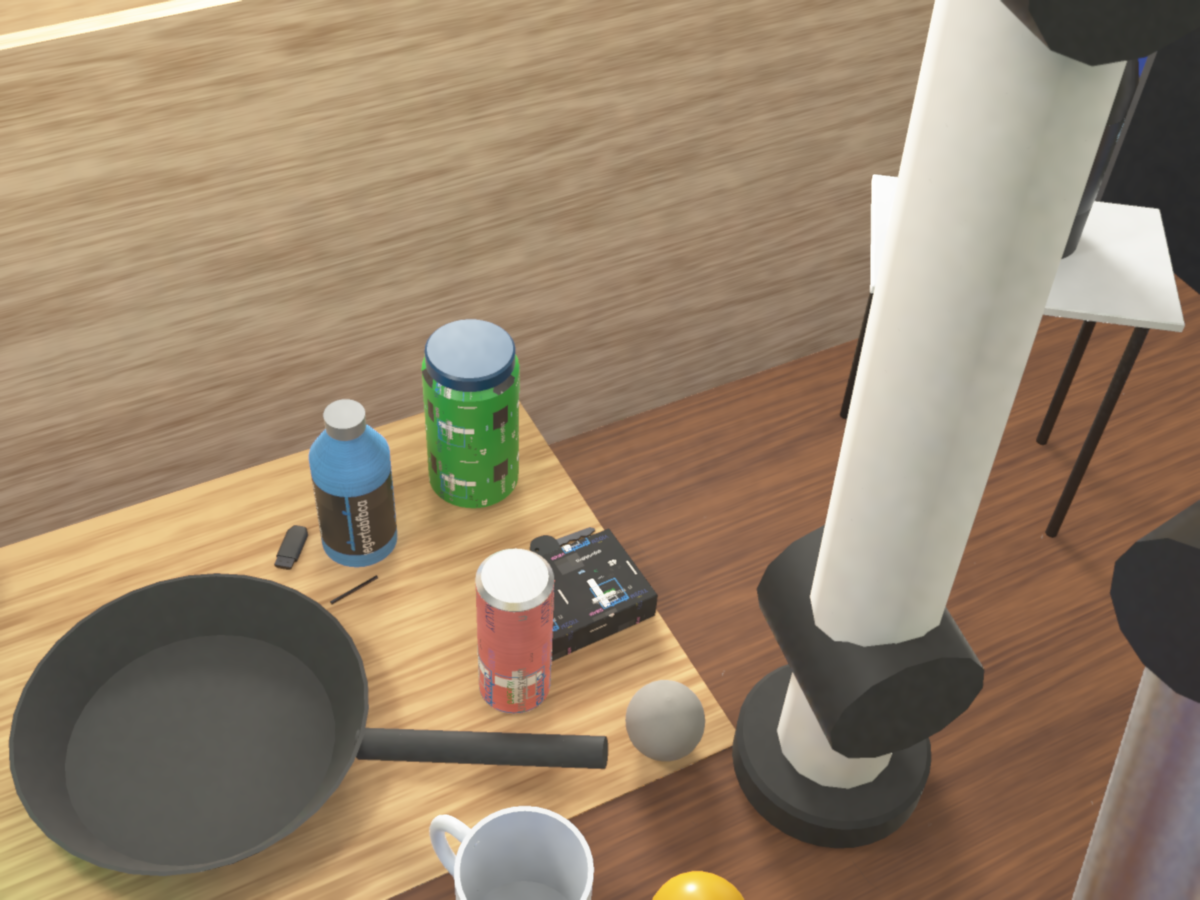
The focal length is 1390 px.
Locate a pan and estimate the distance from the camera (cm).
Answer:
(214, 726), 99.6 cm

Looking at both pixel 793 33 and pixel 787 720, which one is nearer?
pixel 787 720

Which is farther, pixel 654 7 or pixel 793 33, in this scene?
pixel 793 33

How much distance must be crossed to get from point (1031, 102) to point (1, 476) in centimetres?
109.2

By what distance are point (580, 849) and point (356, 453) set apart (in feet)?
1.122

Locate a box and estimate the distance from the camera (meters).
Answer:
(596, 592), 1.063 meters

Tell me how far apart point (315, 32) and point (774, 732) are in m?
0.685

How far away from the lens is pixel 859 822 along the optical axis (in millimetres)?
935

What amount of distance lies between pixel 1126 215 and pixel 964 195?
0.529m

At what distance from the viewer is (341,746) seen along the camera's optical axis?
3.197 ft

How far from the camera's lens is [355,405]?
102.6 centimetres

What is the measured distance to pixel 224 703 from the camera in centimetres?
100.9

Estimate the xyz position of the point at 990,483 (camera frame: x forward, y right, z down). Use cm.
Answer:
(119.9, 33.6, 2.9)

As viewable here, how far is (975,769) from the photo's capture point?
100.7 cm

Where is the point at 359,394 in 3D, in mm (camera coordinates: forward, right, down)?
(1487, -257, -59)

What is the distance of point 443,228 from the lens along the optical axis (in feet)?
4.542

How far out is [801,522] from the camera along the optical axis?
1160 millimetres

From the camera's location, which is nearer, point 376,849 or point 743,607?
point 376,849

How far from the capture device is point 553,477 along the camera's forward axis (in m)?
1.179
